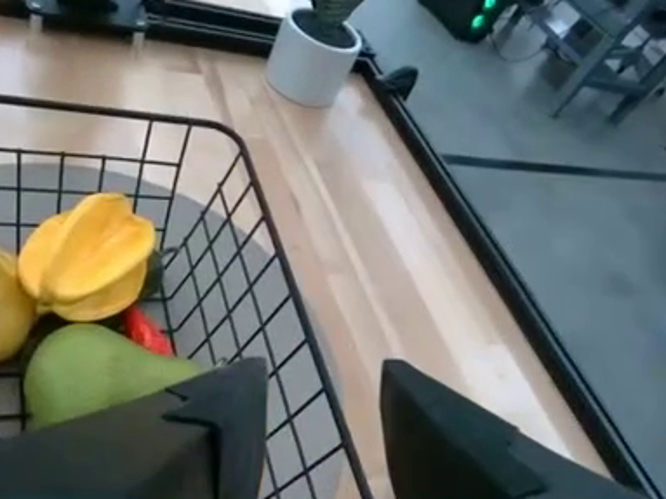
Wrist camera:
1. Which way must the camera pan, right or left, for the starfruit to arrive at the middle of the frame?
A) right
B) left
B)
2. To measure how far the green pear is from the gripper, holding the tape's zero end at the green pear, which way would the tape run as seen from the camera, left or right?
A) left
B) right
B)
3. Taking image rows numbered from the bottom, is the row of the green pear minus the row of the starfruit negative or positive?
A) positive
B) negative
B)
